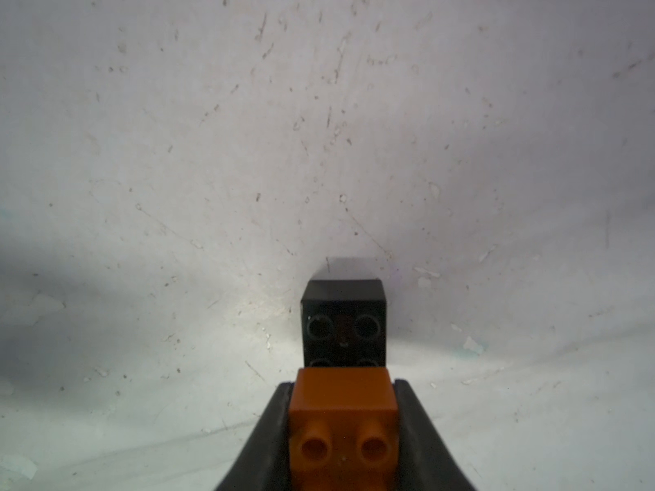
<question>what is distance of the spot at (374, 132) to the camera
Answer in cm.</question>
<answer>10.3 cm</answer>
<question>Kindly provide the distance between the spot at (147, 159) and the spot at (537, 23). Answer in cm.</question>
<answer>15.1 cm</answer>
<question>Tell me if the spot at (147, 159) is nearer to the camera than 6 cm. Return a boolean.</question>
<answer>false</answer>
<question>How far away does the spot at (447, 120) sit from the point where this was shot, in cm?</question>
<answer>10.0 cm</answer>
